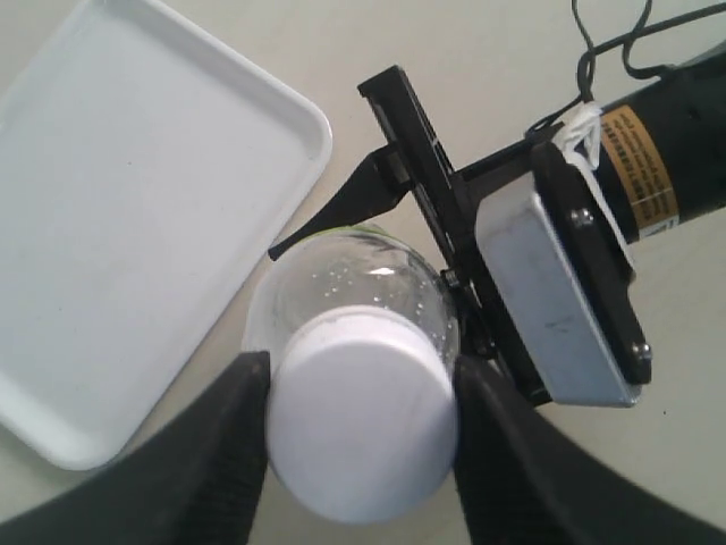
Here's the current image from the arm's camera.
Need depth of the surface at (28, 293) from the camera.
Maybe 0.355 m.
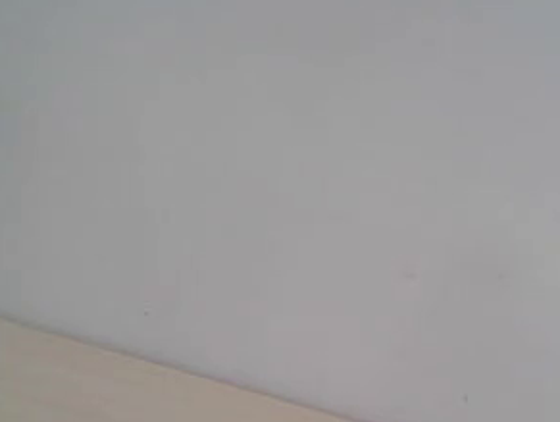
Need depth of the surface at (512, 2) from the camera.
Maybe 0.595 m.
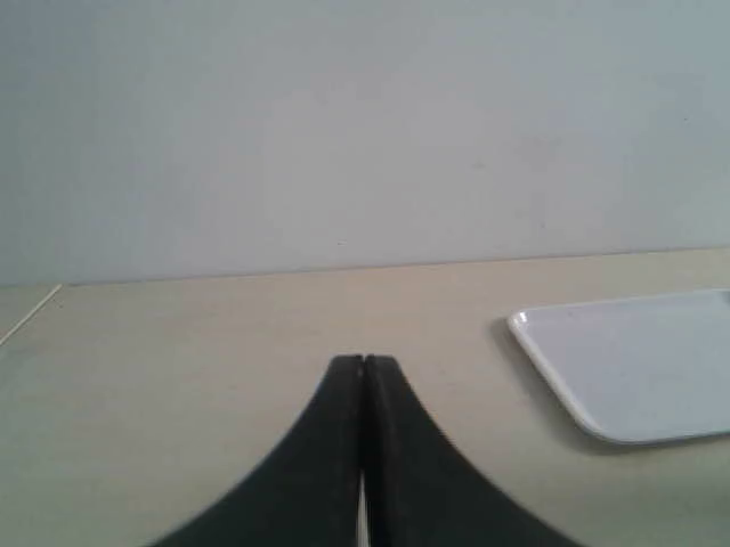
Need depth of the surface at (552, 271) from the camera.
Maybe 0.683 m.
